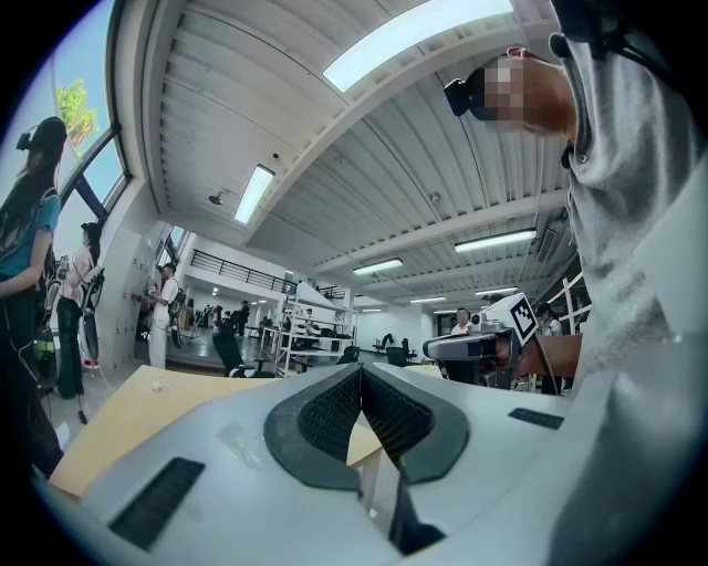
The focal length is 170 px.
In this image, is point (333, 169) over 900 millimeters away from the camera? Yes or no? Yes.
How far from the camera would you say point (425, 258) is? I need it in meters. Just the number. 3.501
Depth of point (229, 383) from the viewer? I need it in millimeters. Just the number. 806
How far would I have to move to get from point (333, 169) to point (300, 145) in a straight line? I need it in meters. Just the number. 0.463
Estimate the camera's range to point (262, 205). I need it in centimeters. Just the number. 218.9
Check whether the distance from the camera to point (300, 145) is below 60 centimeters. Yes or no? No.
